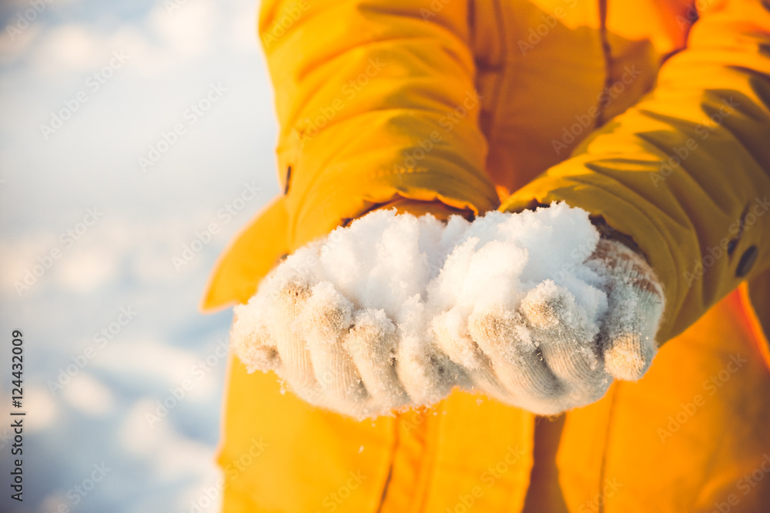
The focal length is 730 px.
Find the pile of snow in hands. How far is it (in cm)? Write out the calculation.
Position in the image: (434, 311)
Endpoints: (231, 333), (607, 299)
Apparent span = sqrt((607 - 231)^2 + (333 - 299)^2) = 378 px
Real span ≈ 17.5 cm
Depth = focal length * real span / apparent span = 730 * 17.5 / 378 = 33.8 cm
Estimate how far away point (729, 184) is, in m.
0.457
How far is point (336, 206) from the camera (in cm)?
43.4
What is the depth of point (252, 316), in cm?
35.0
